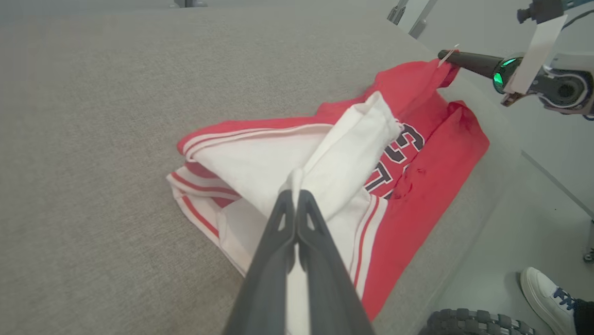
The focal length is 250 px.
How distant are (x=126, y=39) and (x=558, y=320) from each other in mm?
1060

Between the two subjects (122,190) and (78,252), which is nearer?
(78,252)

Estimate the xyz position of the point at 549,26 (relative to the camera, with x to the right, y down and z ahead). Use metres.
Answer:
(0.245, -0.138, 0.232)

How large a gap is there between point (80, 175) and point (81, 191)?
0.01 metres

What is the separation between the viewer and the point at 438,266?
0.24m

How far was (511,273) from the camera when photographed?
67.1 cm

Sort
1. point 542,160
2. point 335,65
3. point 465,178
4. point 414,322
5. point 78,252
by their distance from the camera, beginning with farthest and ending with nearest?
point 542,160 > point 335,65 > point 465,178 > point 414,322 > point 78,252

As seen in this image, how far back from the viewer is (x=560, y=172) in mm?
902

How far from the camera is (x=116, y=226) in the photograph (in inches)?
6.23

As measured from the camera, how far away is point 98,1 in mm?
485

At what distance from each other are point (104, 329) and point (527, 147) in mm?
1312

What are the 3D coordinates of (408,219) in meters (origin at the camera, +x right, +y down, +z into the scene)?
(0.106, 0.049, 0.236)

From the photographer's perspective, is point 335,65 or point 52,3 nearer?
point 335,65

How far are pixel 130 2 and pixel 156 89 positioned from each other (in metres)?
0.46

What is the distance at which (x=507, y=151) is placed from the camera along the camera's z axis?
1.318 feet

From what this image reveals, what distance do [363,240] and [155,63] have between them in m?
0.26

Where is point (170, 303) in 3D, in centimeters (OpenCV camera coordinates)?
(-7.7, 8.3, 14.8)

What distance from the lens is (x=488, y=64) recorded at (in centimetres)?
30.6

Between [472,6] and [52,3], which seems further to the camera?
[472,6]

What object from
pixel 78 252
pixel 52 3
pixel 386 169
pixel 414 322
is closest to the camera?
pixel 78 252

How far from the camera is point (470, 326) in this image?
0.40 meters

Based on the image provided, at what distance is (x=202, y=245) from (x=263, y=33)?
30.8cm

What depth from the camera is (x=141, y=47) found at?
0.854ft
